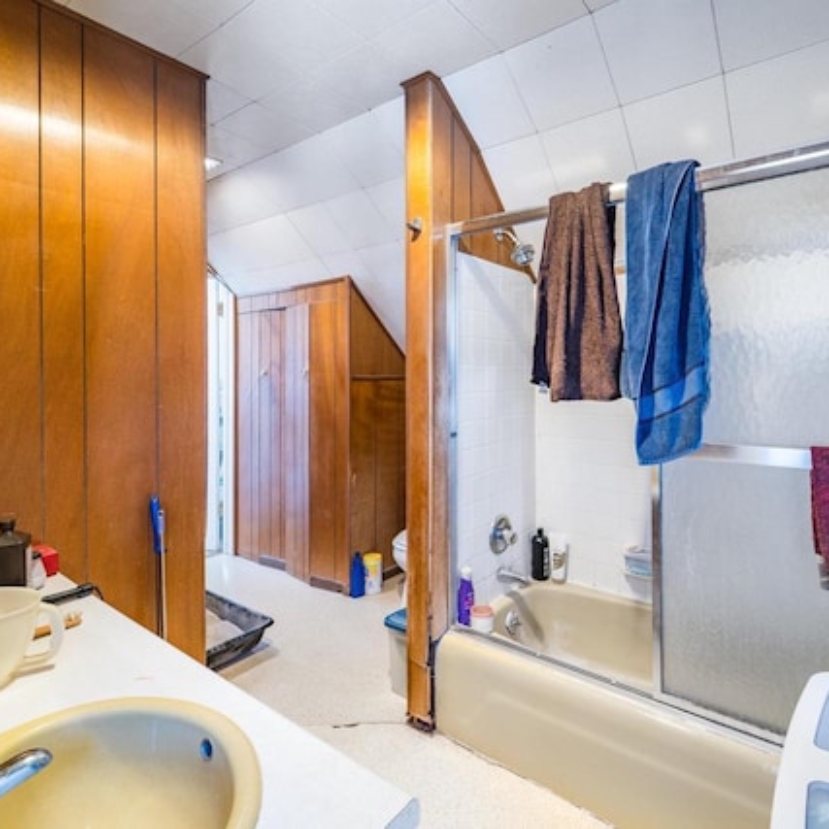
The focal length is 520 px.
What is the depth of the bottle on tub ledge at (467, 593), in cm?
198.4
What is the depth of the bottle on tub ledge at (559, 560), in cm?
241.4
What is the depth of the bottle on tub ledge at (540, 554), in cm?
241.4
